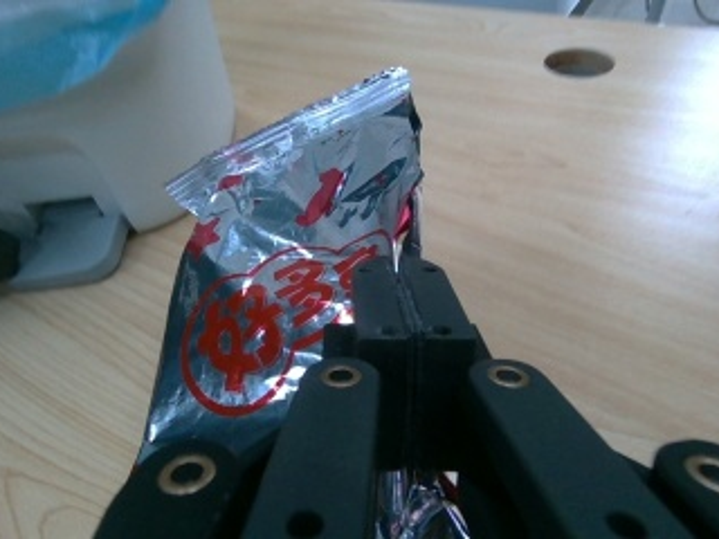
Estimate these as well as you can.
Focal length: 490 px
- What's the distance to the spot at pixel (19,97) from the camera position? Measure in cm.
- Looks like 19.8 cm.
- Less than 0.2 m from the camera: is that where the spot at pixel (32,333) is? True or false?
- false
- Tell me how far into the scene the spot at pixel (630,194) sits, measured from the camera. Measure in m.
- Somewhere near 0.264 m.
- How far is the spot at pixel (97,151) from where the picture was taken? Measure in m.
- 0.244 m or so.
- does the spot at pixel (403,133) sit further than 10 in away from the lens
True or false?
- false
